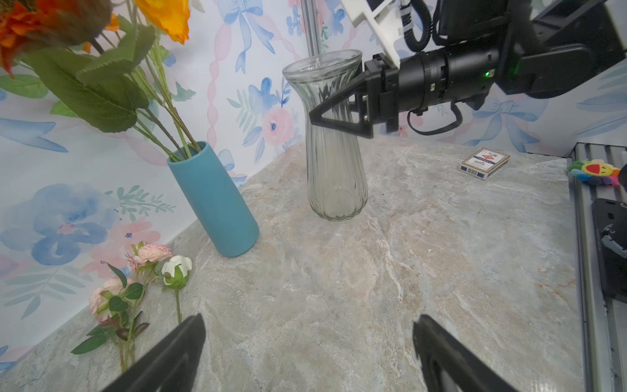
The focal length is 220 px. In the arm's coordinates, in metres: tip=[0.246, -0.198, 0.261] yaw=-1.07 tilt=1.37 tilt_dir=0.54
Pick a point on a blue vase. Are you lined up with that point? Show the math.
Blue vase: pixel (217, 204)
Where the gripper would land if lowered vertically: below the picture
Offset right in the picture: about -0.187 m
Offset up in the picture: about 0.268 m
Picture right, in the arm's axes = (cos(yaw), sin(yaw)) = (cos(-1.07), sin(-1.07)) = (0.480, -0.877)
Picture up, in the arm's axes = (-sin(yaw), cos(yaw)) = (0.877, 0.480)
Move = offset right * picture right + offset up * picture up = -0.187 * (0.480, -0.877) + 0.268 * (0.877, 0.480) = (0.145, 0.293) m
Goal = tip + move = (0.246, -0.198) + (0.145, 0.293) = (0.391, 0.095) m
Distance to move = sqrt(0.145^2 + 0.293^2) = 0.327 m
Lined up (within 0.02 m)? 0.327 >= 0.02, so no
